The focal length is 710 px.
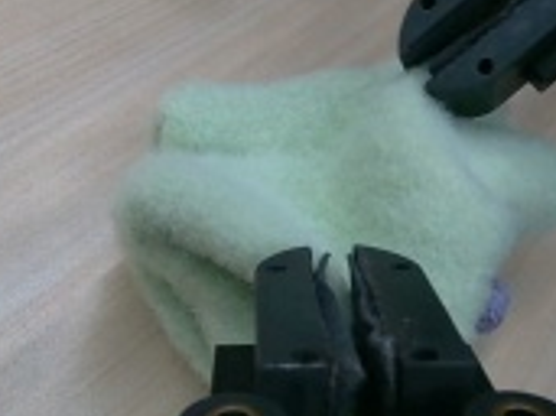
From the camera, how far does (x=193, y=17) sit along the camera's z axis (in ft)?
0.657

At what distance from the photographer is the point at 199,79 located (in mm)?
187

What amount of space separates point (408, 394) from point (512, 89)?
0.093 meters

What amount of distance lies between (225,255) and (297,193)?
3.3 centimetres

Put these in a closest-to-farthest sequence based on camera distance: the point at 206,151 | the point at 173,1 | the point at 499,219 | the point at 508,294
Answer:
the point at 499,219, the point at 206,151, the point at 508,294, the point at 173,1

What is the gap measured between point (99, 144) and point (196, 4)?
0.063m

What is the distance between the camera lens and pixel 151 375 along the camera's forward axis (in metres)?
0.135

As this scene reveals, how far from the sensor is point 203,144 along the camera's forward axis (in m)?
0.156

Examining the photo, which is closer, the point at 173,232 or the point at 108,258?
the point at 173,232

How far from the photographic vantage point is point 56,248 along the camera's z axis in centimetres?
14.4

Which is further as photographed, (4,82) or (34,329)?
(4,82)

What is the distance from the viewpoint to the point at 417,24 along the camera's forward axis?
143mm

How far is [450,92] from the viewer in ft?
0.450

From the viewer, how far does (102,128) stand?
0.546ft

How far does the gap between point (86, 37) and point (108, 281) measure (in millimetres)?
71

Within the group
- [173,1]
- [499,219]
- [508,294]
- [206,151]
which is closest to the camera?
[499,219]

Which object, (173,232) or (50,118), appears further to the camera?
(50,118)

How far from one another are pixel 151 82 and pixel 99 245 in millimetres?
51

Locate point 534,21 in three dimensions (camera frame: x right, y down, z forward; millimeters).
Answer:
(49, -35, 137)

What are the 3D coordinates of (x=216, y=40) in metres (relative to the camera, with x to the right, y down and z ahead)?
(-0.017, -0.046, 0.198)

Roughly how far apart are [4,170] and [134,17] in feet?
0.207

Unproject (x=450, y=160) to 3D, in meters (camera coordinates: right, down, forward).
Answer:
(0.032, -0.009, 0.131)

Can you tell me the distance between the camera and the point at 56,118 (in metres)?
0.163
